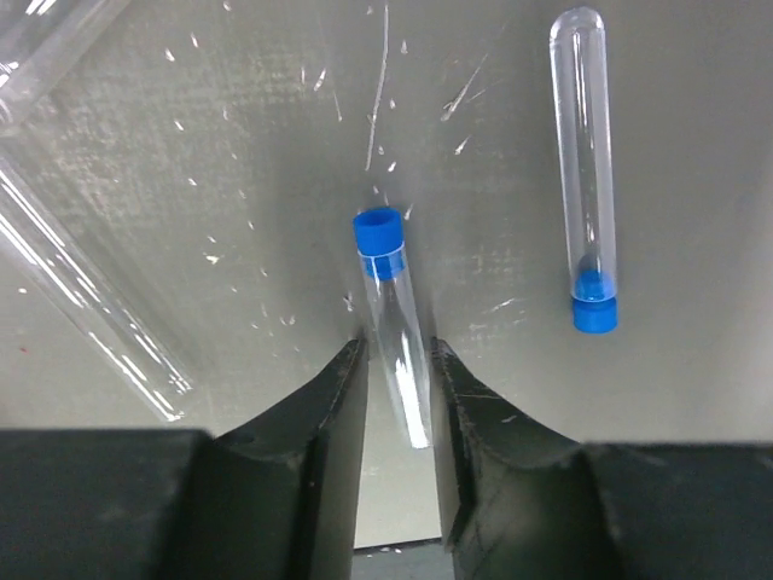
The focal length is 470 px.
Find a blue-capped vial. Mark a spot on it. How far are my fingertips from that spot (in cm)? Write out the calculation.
Where the fingertips would meet: at (395, 351), depth ≈ 14.9 cm
Blue-capped vial: at (577, 39), depth ≈ 11.5 cm
Forward = object depth - fingertip depth = 11.5 - 14.9 = -3.4 cm
Right of the fingertips ≈ 4.5 cm
Down from the fingertips ≈ -8.1 cm
Distance = √(forward² + right² + down²) = √((-3.4)² + 4.5² + (-8.1)²) = 9.9 cm
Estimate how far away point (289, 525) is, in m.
0.06
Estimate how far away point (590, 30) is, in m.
0.12
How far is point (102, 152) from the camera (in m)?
0.12
